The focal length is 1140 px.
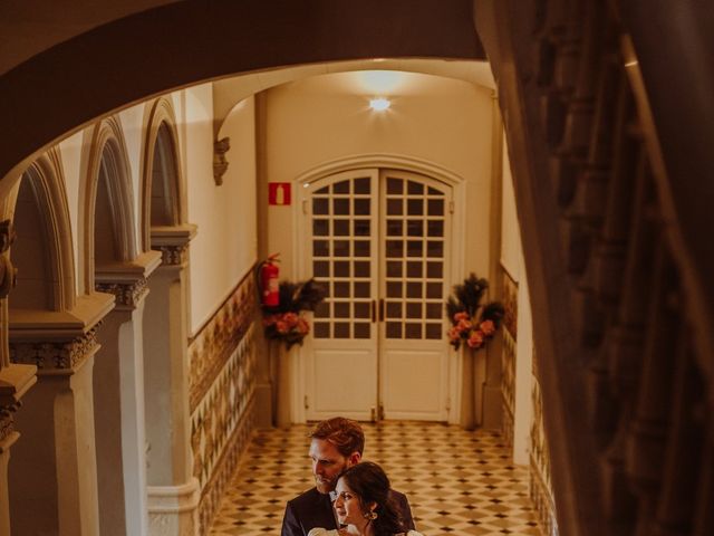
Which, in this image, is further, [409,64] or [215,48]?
[409,64]

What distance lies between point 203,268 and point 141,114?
2.69 metres

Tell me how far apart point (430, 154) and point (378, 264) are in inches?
57.0

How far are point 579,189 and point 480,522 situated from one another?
8597 millimetres

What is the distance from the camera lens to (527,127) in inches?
109

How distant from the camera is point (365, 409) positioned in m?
13.8

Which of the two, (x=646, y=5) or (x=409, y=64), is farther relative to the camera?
(x=409, y=64)

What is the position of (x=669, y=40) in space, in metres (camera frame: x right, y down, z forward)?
(0.58, -0.42, 2.11)

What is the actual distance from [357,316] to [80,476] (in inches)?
323

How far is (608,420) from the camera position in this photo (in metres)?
2.09

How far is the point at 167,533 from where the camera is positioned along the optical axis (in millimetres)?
8836

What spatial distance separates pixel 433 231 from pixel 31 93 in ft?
31.2

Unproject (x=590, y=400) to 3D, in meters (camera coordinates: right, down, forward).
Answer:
(0.43, 0.25, 2.11)

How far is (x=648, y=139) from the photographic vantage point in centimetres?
183

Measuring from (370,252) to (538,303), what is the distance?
11.1 m

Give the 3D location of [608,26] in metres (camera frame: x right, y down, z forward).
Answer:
(0.48, -0.46, 2.19)

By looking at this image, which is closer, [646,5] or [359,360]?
[646,5]

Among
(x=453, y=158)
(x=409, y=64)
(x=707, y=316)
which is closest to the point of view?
(x=707, y=316)

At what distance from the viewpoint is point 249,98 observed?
12.9 m

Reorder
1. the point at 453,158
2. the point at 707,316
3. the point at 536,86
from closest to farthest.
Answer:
1. the point at 707,316
2. the point at 536,86
3. the point at 453,158

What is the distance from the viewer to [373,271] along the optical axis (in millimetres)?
13586

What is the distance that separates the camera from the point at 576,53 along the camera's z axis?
239 centimetres

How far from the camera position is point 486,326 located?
13031mm
